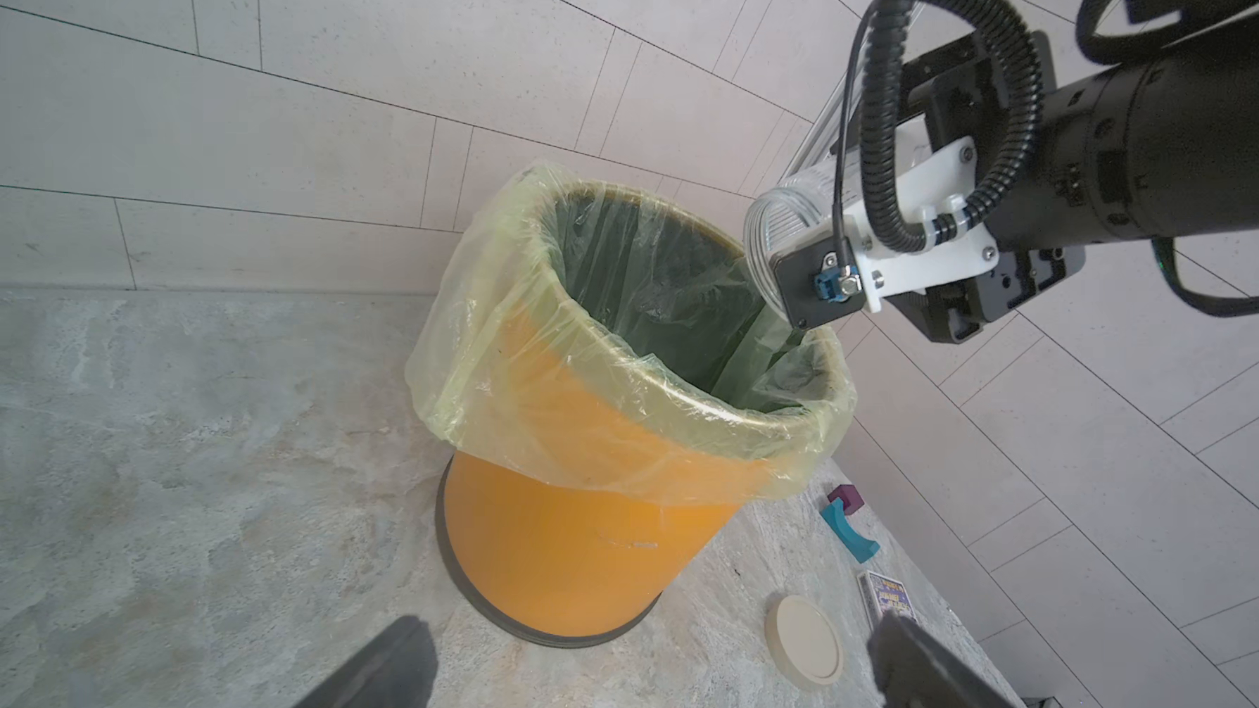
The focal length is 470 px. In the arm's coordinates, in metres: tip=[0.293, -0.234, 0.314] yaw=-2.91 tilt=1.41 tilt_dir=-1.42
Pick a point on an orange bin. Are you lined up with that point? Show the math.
Orange bin: at (585, 533)
Where the gripper would land if it went straight down: below the picture
Error right in the picture: about 0.025 m
Error up in the picture: about 0.118 m
Picture right, in the arm's axes = (cos(yaw), sin(yaw)) = (cos(-2.91), sin(-2.91)) = (-0.973, -0.230)
Picture up, in the arm's axes = (-sin(yaw), cos(yaw)) = (0.230, -0.973)
Move = error right * picture right + error up * picture up = 0.025 * (-0.973, -0.230) + 0.118 * (0.230, -0.973) = (0.003, -0.121) m
Target = tip + move = (0.293, -0.234) + (0.003, -0.121) = (0.296, -0.355) m
Length of the move = sqrt(0.003^2 + (-0.121)^2) = 0.121 m
Lined up (within 0.02 m)? 0.121 >= 0.02, so no
